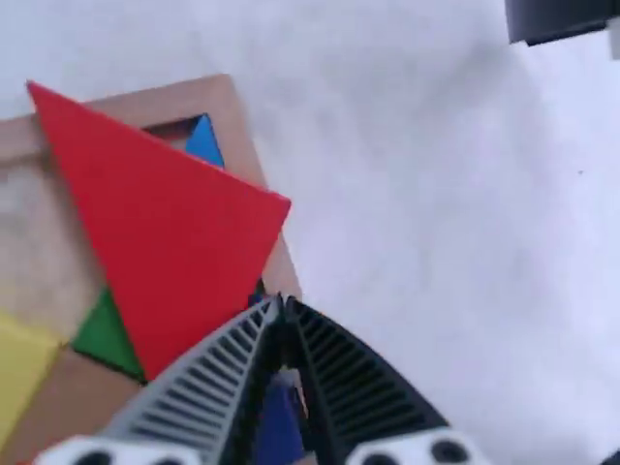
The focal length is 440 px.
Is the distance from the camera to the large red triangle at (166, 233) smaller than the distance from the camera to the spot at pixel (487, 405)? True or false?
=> true
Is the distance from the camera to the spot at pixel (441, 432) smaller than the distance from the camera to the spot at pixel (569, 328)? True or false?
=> true
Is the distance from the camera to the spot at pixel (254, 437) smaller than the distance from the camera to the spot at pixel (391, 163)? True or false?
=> true
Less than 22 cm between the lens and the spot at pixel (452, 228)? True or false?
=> true
